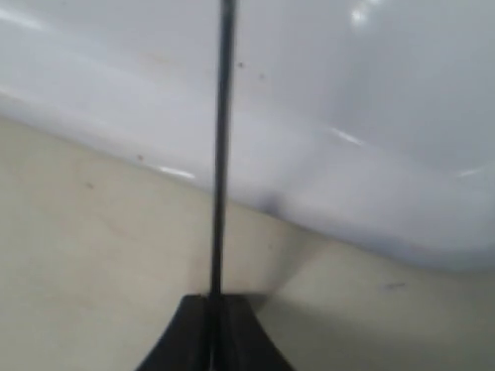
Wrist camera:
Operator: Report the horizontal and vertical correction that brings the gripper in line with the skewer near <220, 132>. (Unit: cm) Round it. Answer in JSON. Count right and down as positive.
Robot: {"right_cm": 0, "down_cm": -5}
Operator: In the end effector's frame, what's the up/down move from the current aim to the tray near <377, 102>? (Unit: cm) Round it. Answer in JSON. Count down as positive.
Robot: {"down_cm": -6}
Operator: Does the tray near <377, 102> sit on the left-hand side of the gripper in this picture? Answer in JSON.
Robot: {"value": false}
